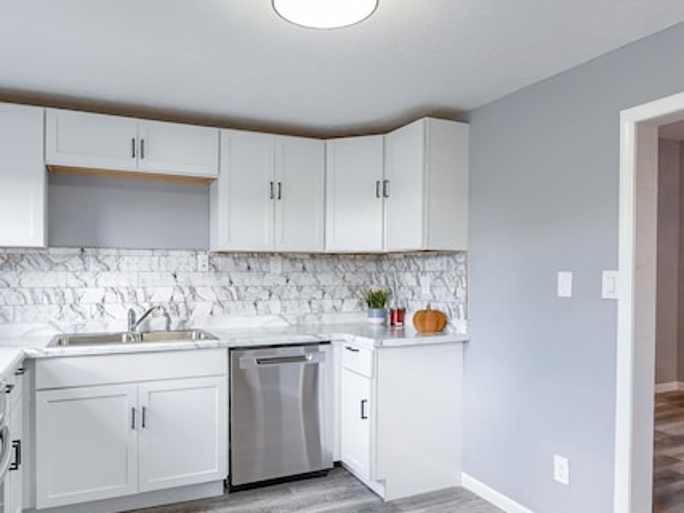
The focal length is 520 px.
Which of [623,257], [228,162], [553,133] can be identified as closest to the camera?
[623,257]

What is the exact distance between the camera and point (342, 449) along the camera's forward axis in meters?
3.26

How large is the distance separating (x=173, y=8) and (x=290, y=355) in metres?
1.90

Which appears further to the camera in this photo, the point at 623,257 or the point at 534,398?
the point at 534,398

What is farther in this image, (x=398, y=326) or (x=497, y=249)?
(x=398, y=326)

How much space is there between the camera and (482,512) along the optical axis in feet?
9.15

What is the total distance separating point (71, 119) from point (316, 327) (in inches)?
76.3

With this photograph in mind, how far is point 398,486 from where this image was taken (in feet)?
9.66

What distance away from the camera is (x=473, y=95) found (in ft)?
9.74

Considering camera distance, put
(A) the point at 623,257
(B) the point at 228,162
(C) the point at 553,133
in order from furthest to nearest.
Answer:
1. (B) the point at 228,162
2. (C) the point at 553,133
3. (A) the point at 623,257

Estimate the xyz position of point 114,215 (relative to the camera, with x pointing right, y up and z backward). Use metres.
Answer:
(-1.43, 0.25, -3.26)

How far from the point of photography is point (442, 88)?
287cm

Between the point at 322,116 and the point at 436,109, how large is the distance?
0.70 meters

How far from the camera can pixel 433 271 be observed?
140 inches

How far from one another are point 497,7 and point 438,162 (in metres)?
1.19

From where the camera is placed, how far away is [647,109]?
2198mm

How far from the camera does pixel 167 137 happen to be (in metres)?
3.12

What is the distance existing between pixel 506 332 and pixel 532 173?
862 mm

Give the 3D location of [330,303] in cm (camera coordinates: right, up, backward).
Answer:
(-9, -36, -391)

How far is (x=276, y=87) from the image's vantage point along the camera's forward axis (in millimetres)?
2827

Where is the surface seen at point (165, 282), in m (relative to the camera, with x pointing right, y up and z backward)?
(-1.16, -0.18, -3.39)

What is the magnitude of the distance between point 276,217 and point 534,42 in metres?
1.79
